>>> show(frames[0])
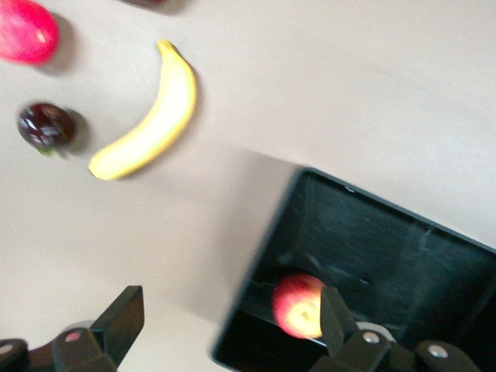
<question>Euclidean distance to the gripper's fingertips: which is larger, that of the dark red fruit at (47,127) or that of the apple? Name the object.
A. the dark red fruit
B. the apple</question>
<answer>A.</answer>
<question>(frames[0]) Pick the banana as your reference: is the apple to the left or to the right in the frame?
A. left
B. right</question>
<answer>B.</answer>
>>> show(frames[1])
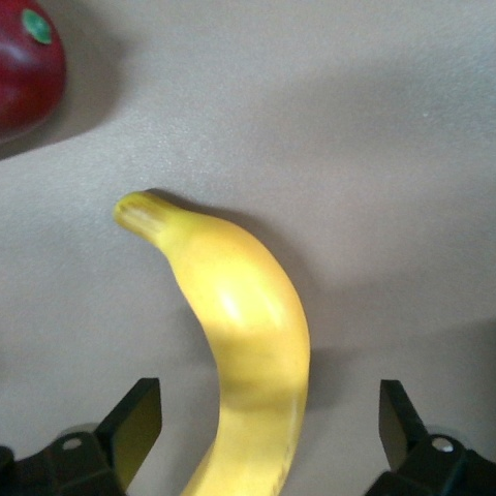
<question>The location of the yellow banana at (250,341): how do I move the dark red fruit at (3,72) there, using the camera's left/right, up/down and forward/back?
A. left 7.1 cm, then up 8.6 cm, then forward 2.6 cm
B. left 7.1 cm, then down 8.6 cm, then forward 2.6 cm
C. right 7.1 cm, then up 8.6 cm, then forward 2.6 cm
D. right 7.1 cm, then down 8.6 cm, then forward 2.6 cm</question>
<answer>D.</answer>
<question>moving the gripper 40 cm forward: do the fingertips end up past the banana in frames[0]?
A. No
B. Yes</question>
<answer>B.</answer>
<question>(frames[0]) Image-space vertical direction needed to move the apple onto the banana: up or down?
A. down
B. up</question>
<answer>B.</answer>
